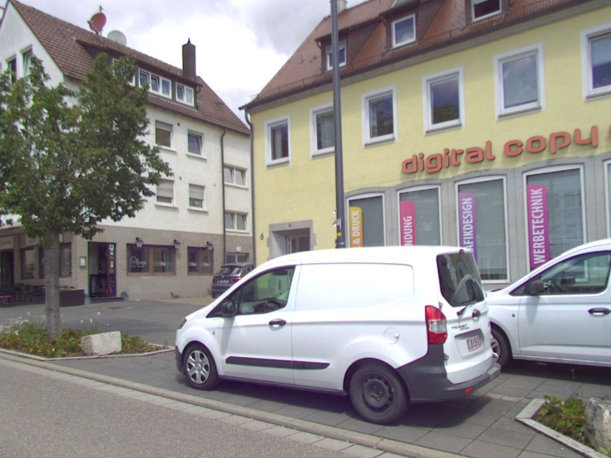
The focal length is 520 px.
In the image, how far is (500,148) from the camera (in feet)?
46.2

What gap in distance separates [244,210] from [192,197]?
12.5ft

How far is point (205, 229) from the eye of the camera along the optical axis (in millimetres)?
25941

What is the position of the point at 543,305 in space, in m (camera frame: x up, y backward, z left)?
(-0.95, -6.69, -3.02)

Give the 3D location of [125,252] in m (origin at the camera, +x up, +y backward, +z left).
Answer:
(-0.99, -21.86, 7.74)

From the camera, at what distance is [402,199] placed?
15.9 meters

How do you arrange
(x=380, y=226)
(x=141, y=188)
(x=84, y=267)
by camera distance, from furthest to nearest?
(x=84, y=267), (x=380, y=226), (x=141, y=188)

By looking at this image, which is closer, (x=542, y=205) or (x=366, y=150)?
(x=542, y=205)

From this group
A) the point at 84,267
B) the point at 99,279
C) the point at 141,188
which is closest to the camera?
the point at 141,188

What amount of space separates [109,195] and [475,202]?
9537mm

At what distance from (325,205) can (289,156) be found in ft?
7.61

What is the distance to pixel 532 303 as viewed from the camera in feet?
22.3

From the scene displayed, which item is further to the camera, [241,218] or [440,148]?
[241,218]

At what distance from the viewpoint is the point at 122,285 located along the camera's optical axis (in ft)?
70.8

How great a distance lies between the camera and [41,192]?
9.38 m

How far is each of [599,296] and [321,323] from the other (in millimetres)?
3512

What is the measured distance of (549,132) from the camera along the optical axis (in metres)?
13.5

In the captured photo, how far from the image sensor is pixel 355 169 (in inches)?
659

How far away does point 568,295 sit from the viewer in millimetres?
6525

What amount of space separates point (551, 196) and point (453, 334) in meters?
10.1

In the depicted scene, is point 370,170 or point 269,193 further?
point 269,193

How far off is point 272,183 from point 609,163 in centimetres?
1030

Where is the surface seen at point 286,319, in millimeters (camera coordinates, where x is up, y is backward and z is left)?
(-942, -5512, 201)
